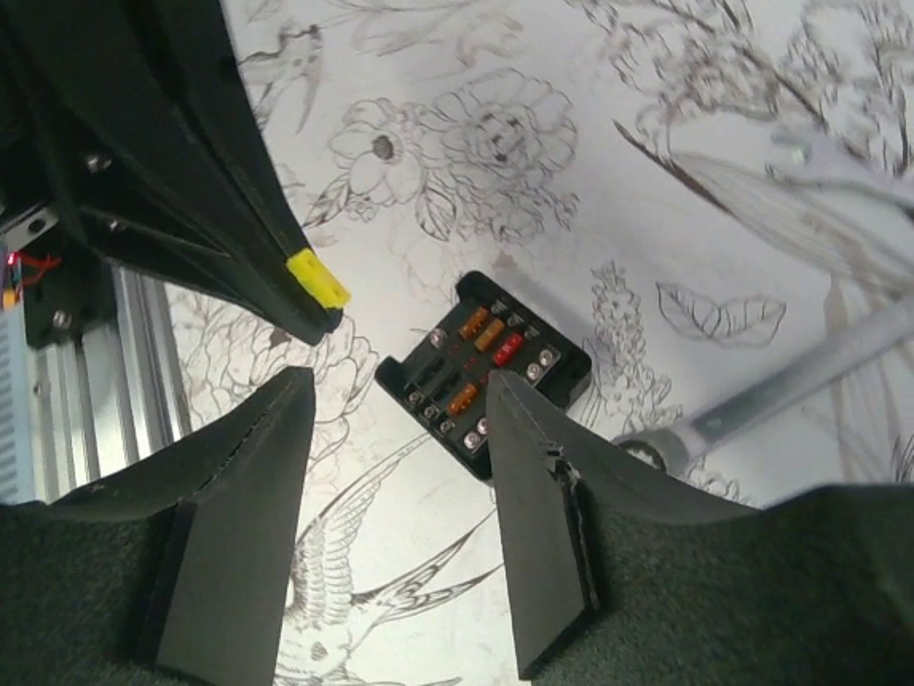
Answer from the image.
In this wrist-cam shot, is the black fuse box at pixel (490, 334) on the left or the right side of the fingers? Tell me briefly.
Hmm, right.
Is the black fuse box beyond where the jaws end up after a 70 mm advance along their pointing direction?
Yes.
